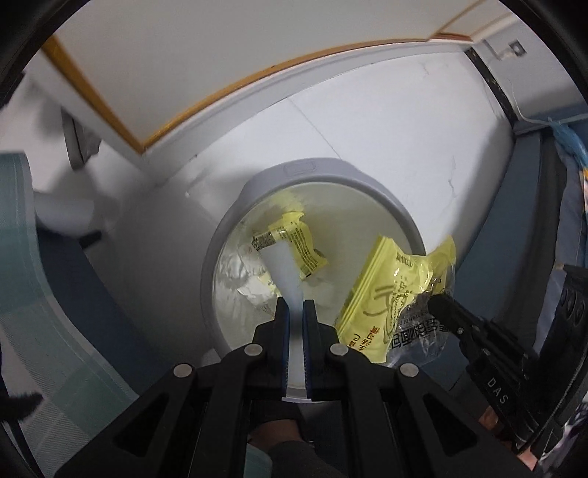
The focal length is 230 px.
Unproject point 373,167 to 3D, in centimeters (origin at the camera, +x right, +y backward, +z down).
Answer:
(17.9, -46.3, -18.6)

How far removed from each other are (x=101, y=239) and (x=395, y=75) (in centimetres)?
85.2

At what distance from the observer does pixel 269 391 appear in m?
0.062

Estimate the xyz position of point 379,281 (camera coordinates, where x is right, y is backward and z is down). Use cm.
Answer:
(4.9, -12.1, 1.7)

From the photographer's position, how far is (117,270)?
34.4 centimetres

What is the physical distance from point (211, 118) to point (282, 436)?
1.625ft

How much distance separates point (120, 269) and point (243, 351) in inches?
16.57

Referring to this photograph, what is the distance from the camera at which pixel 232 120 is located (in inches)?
13.75

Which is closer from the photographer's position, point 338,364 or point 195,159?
point 338,364

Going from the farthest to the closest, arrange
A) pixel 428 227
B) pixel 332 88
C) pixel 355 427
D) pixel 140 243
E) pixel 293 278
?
pixel 428 227 → pixel 332 88 → pixel 140 243 → pixel 293 278 → pixel 355 427

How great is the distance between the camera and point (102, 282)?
33.2 centimetres

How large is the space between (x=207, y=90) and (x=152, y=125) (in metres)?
0.085

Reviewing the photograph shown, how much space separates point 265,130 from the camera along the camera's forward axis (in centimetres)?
40.2

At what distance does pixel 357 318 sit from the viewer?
122mm

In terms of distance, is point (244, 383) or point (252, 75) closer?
point (244, 383)

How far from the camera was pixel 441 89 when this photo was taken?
51.6cm

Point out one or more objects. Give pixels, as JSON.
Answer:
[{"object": "bin", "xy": [400, 217]}]

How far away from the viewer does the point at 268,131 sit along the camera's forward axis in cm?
40.3
